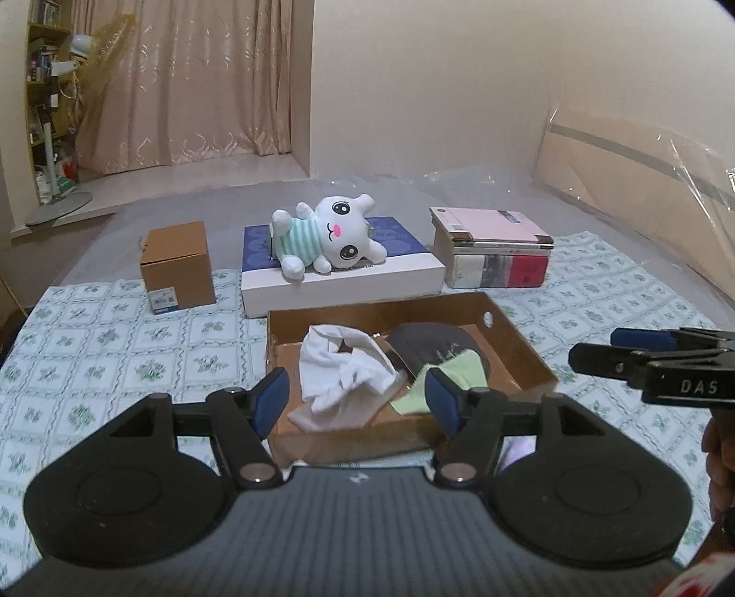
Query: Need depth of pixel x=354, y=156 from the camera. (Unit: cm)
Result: Around 135cm.
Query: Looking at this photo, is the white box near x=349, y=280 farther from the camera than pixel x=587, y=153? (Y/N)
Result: N
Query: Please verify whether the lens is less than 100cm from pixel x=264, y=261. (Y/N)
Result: Y
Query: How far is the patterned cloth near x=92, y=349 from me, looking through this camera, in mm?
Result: It's about 434mm away.
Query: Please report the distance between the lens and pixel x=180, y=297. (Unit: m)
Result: I'd estimate 0.54m.
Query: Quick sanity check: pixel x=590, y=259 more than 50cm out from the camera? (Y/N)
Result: Y
